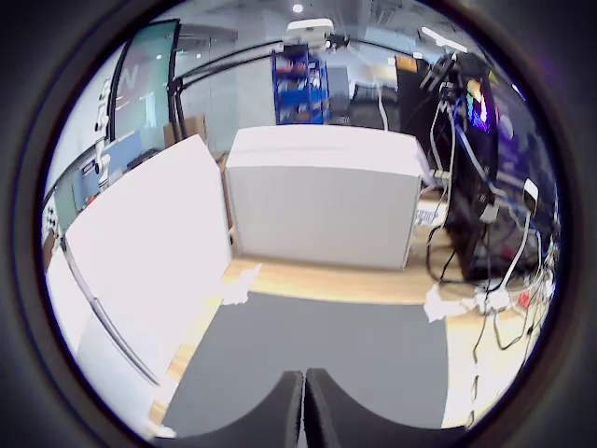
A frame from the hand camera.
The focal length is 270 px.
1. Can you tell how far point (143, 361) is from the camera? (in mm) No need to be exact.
I'd estimate 232mm.
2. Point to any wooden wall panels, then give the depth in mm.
I can't spot any wooden wall panels.
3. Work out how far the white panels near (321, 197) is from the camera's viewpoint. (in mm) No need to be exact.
Somewhere near 441mm.
